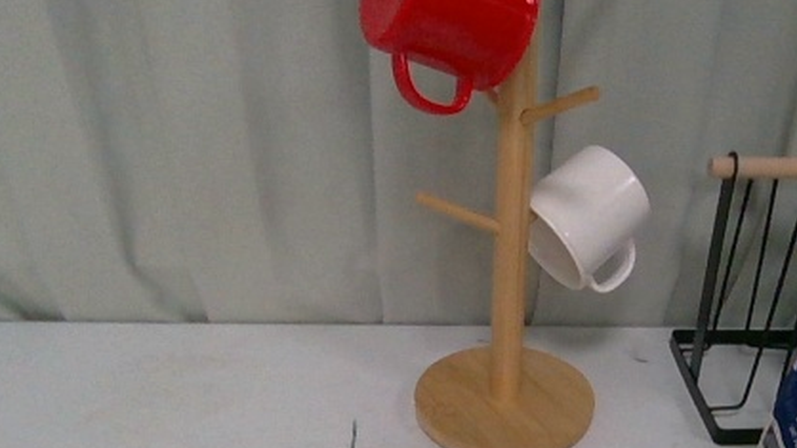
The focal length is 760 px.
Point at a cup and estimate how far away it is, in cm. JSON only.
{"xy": [588, 206], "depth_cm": 46.5}
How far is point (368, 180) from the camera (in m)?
0.545
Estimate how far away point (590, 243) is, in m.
0.468
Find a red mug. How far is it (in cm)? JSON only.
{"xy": [449, 4], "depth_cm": 35.5}
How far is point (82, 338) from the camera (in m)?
0.621
